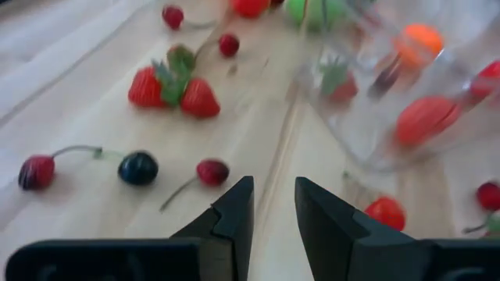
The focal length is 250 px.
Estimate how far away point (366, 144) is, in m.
0.227
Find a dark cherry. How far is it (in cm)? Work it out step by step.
Position in the image: (137, 168)
Edges: (138, 151), (138, 185)
Size in pixels = 185 - 151 = 34 px
Physical size ≈ 2.3 cm
Distance from the camera = focal length · physical size / size in pixels = 250 · 2.3 / 34 = 16.9 cm
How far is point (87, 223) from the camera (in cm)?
16.2
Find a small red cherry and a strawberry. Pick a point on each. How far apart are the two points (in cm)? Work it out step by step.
Small red cherry: at (487, 201), depth ≈ 19.8 cm
Strawberry: at (200, 105), depth ≈ 20.6 cm
Difference in the image plane ≈ 24.1 cm
Depth difference = 20.6 - 19.8 = 0.8 cm
Total distance = √(difference in the image plane² + depth difference²) = √(24.1² + 0.8²) = 24.1 cm
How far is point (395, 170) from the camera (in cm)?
21.3
